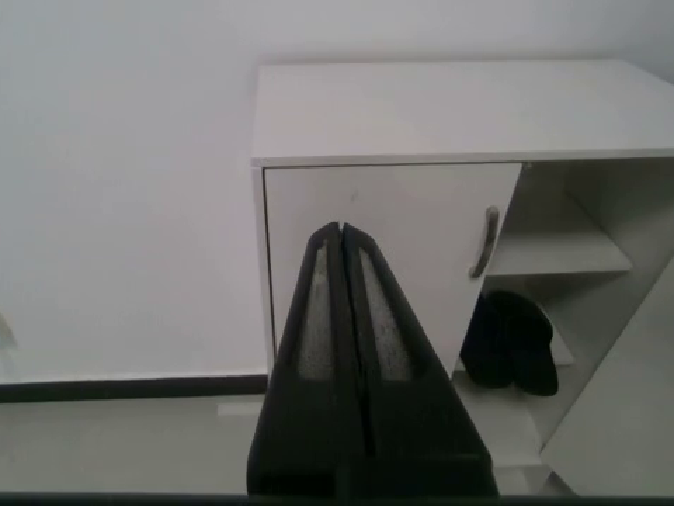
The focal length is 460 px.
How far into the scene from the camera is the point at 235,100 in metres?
0.69

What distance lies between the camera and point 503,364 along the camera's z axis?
32.11 inches

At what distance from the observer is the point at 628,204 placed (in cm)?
71.7

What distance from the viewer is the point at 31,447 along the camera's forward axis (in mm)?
1006

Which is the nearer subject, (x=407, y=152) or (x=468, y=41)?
(x=407, y=152)

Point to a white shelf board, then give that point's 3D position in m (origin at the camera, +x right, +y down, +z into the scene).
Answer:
(572, 253), at (0.347, 0.001, 0.704)

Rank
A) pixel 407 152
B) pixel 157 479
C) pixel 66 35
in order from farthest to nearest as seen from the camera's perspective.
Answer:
pixel 157 479 > pixel 66 35 > pixel 407 152

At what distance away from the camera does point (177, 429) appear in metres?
1.06

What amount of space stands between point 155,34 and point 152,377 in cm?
78.5

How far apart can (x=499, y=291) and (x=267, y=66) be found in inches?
24.24

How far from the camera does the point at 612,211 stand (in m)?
0.75

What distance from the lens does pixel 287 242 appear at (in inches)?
19.21

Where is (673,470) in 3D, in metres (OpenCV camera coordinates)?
(0.504, 0.327, 0.717)

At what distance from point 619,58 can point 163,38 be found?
26.64 inches

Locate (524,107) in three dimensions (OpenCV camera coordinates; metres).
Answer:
(0.215, -0.167, 0.546)

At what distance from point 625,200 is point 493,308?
0.946ft

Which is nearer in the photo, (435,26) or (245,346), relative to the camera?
(435,26)

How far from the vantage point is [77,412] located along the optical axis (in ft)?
3.50
